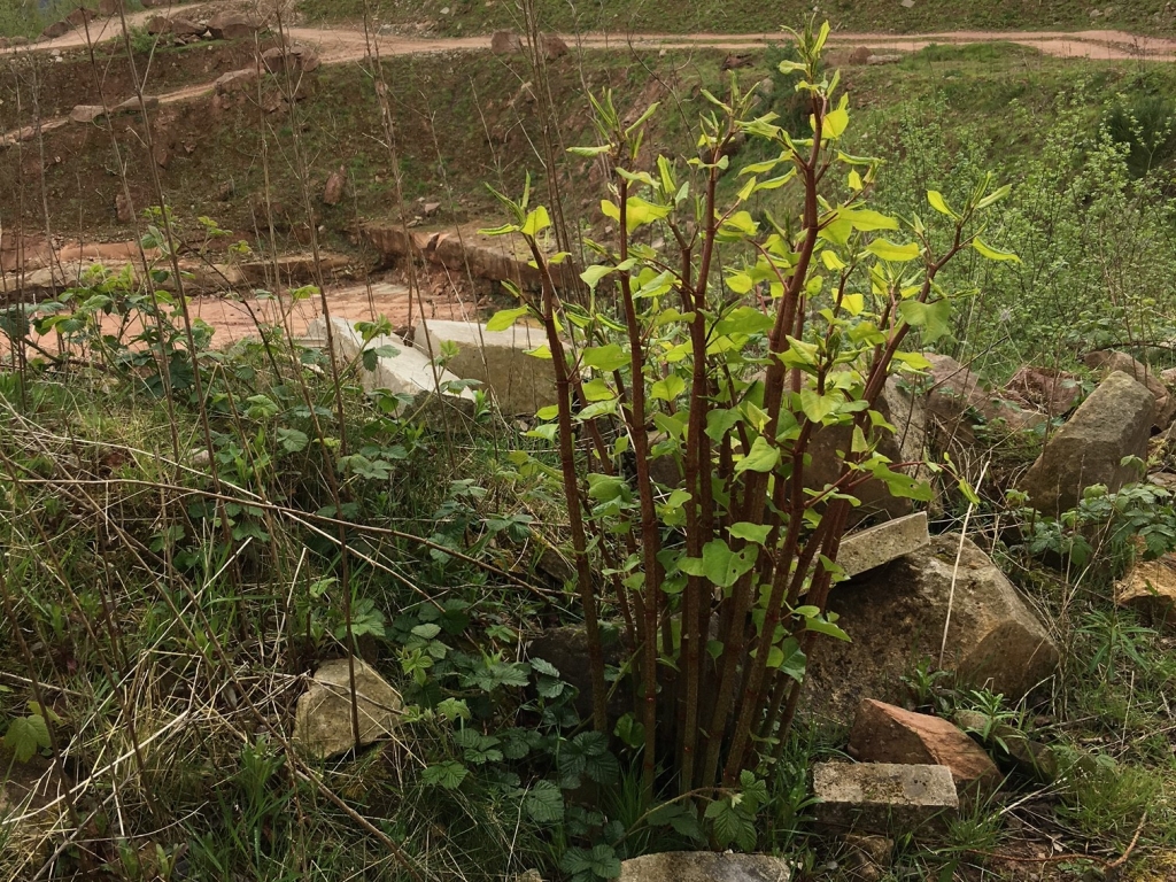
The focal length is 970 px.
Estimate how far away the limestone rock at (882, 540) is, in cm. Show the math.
Edge pixels: (836, 562), (928, 525)
True size ≈ 24.8 cm
Size in the image = √((928 − 836)² + (562 − 525)²) = 99 px
Depth = focal length × true size ÷ size in the image = 970 × 24.8 ÷ 99 = 243.0 cm
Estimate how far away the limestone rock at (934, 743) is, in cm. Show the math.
Edge pixels: (852, 723), (1002, 778)
True size ≈ 34.9 cm
Size in the image = √((1002 − 852)² + (778 − 723)²) = 160 px
Depth = focal length × true size ÷ size in the image = 970 × 34.9 ÷ 160 = 211.6 cm
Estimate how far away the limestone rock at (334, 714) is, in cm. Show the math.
Edge pixels: (296, 709), (402, 708)
True size ≈ 21.7 cm
Size in the image = √((402 − 296)² + (709 − 708)²) = 106 px
Depth = focal length × true size ÷ size in the image = 970 × 21.7 ÷ 106 = 198.6 cm
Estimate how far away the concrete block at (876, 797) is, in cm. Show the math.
Edge pixels: (813, 796), (958, 801)
True size ≈ 29.6 cm
Size in the image = √((958 − 813)² + (801 − 796)²) = 145 px
Depth = focal length × true size ÷ size in the image = 970 × 29.6 ÷ 145 = 198.0 cm
